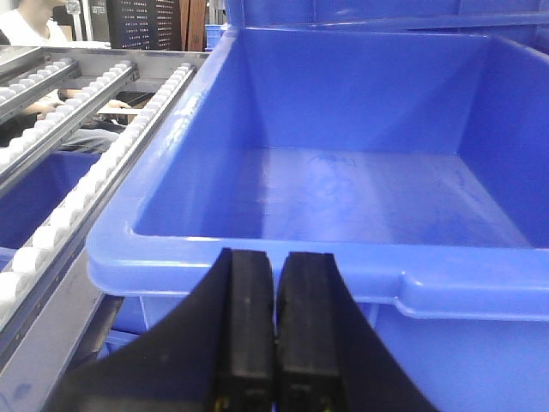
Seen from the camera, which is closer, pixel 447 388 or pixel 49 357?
pixel 447 388

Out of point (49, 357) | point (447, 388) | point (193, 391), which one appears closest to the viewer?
point (193, 391)

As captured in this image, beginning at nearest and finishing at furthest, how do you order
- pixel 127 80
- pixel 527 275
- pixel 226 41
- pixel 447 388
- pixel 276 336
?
pixel 276 336
pixel 527 275
pixel 447 388
pixel 226 41
pixel 127 80

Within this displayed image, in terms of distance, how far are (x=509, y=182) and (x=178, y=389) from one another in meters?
0.498

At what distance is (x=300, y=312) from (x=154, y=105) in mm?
758

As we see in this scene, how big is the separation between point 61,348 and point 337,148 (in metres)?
0.419

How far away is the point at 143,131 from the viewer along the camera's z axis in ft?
2.298

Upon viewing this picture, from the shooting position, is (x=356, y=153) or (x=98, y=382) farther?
(x=356, y=153)

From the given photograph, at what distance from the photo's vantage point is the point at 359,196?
1.660 ft

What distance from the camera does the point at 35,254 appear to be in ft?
1.341

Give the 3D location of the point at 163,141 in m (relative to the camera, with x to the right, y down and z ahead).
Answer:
(-0.059, -0.027, 0.250)

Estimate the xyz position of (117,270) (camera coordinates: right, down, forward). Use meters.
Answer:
(-0.054, 0.031, 0.158)

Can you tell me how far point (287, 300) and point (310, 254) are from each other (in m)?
0.021

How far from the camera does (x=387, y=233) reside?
1.464 feet

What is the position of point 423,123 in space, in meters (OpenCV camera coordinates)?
(0.218, -0.087, 0.580)

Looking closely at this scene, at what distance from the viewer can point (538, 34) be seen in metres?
0.555

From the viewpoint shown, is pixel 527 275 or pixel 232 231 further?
pixel 232 231

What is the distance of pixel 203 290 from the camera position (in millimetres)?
94

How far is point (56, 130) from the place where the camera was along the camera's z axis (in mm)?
693

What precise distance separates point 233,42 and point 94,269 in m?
0.376

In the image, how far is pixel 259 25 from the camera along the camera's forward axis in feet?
1.912

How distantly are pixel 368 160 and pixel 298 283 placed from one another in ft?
1.656

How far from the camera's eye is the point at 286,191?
0.514m
